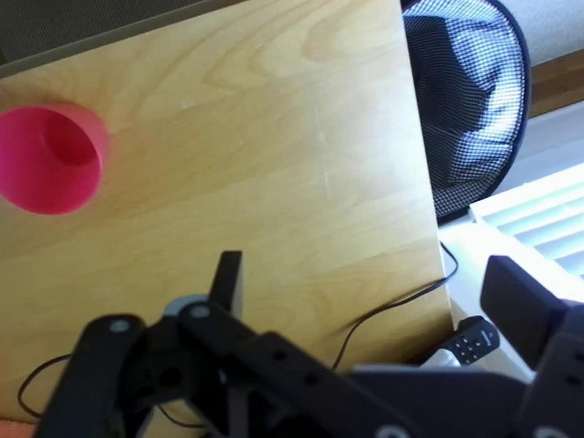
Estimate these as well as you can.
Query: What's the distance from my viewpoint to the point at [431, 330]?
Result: Around 51.7 centimetres.
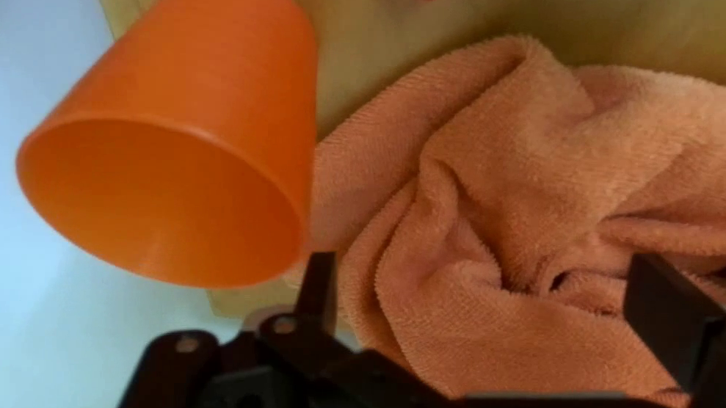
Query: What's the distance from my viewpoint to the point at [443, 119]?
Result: Around 20.9 centimetres.
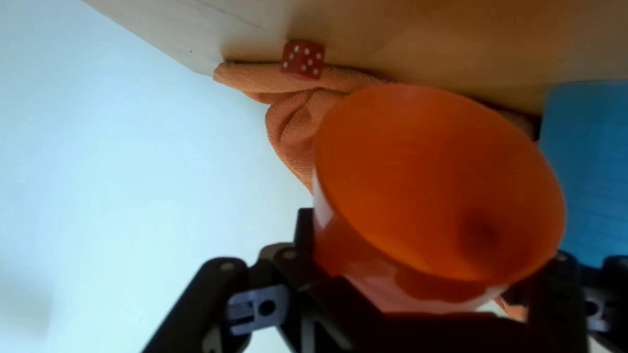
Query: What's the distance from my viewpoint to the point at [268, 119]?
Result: Around 31.8 centimetres.
